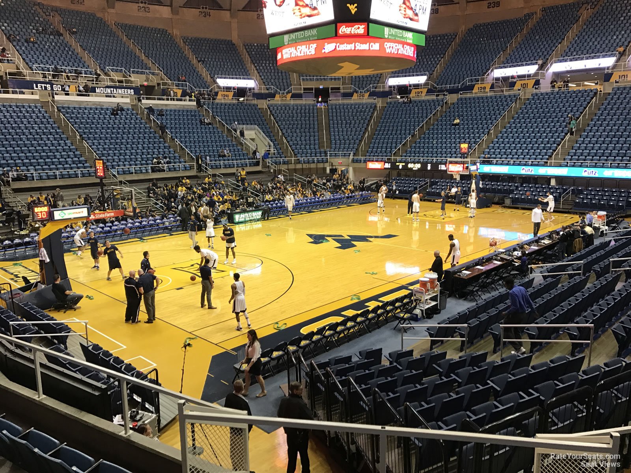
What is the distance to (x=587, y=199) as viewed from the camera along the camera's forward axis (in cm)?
2861

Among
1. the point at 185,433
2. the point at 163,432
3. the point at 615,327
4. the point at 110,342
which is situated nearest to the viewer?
the point at 185,433

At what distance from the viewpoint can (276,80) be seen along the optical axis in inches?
1858

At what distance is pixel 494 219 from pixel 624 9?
24.6 m

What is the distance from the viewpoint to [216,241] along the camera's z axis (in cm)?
2214

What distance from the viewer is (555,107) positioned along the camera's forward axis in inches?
1367

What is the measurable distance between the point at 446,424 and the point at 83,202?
75.7 ft

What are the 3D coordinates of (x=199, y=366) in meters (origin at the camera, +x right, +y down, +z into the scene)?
(-2.35, 2.63, 10.02)

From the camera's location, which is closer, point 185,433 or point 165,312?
point 185,433

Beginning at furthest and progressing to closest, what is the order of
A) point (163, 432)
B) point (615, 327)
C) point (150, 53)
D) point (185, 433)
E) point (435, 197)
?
point (150, 53) → point (435, 197) → point (615, 327) → point (163, 432) → point (185, 433)

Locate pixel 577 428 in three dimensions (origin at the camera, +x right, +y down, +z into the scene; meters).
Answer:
(3.03, 2.22, 5.72)

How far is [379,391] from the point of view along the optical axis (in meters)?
6.76

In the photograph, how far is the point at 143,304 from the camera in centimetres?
1395

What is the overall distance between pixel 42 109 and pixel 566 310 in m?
31.2

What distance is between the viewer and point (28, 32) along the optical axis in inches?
1423

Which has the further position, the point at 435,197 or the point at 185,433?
the point at 435,197

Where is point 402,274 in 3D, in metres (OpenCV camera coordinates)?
(2.90, 1.26, 16.44)

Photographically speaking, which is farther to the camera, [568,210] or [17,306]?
[568,210]

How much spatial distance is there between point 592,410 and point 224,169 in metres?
30.5

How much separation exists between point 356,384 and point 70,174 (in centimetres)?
2464

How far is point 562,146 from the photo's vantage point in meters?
31.7

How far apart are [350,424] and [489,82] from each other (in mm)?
42631

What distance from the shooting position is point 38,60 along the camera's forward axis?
33.9m
